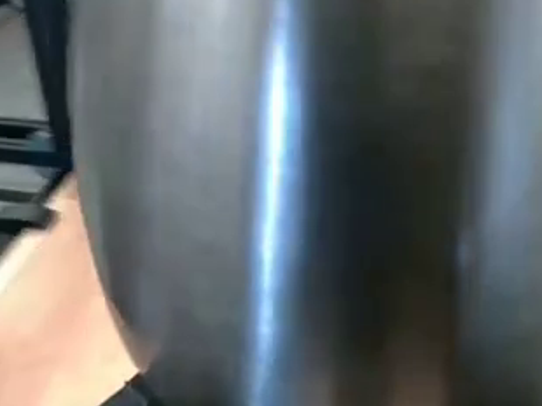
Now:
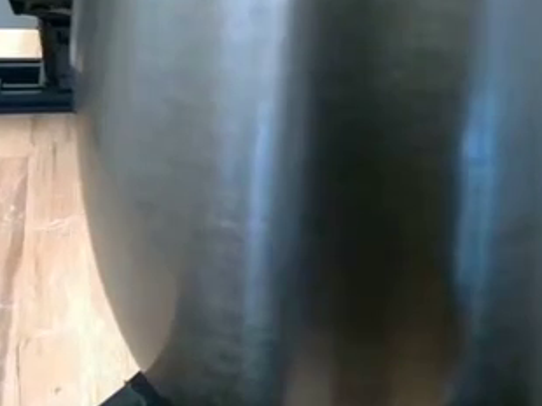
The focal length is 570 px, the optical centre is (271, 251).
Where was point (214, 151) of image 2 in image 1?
moved
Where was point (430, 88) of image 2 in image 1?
moved
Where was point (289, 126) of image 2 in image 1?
moved
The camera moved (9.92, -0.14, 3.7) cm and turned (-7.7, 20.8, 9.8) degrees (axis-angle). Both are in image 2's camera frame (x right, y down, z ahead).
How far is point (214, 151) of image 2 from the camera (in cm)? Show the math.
Match in image 1: it moved, so can't triangulate
Depth ≈ 5.2 cm
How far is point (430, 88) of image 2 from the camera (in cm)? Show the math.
Match in image 1: it moved, so can't triangulate
Depth ≈ 4.7 cm
